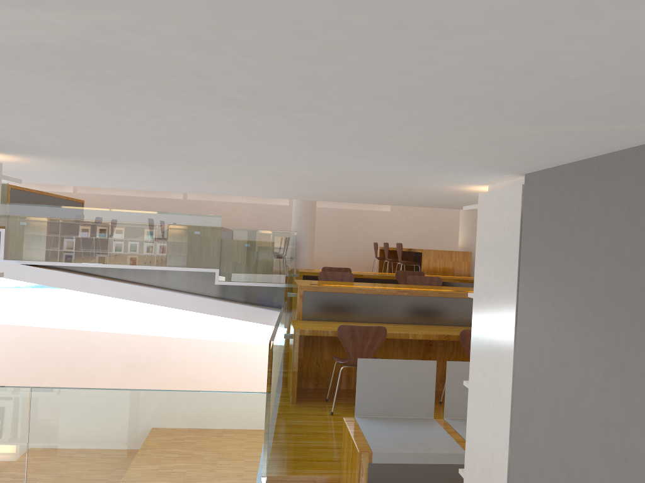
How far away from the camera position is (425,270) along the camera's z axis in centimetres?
840

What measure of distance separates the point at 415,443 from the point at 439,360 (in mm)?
2448

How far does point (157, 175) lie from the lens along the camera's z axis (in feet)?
7.38

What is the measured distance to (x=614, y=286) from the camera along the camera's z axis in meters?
1.22

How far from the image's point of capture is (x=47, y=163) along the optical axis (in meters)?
2.06

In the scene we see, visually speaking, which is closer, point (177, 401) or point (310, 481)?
point (177, 401)

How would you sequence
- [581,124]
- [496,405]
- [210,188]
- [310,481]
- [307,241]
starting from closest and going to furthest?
[581,124] → [496,405] → [210,188] → [310,481] → [307,241]

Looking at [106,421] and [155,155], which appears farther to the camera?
[106,421]

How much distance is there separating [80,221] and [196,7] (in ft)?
25.4

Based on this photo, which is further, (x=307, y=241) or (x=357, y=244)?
(x=357, y=244)

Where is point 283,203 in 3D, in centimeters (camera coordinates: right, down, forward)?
(-85, -82, 1204)

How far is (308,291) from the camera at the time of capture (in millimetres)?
5056

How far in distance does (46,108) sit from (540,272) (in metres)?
1.28

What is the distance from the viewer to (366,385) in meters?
3.16

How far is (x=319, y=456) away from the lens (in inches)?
135

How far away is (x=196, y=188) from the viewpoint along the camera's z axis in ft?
9.21

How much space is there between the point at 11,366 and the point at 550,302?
39.9 feet

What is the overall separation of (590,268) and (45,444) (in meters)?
2.76

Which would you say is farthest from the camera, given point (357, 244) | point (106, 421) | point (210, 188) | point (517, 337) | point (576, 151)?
point (357, 244)

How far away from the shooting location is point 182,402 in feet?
9.67

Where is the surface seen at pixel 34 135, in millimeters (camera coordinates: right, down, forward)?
(-742, -274, 1441)

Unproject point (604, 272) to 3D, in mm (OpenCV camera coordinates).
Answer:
(635, 70, 1259)

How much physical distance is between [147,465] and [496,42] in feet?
9.54
